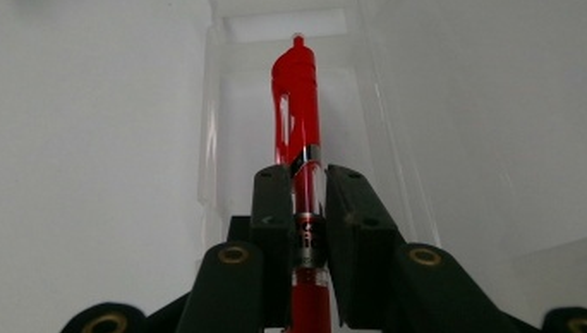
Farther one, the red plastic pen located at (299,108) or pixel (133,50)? Pixel (133,50) is deeper.
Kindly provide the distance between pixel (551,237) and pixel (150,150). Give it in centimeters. It's about 16.7 centimeters.
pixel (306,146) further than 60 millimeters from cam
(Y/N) Y
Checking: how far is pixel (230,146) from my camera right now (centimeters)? Around 16.6 centimeters.
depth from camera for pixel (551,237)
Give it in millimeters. Approximately 147 millimeters.
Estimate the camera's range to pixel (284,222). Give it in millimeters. It's roughly 74 millimeters from the lens.
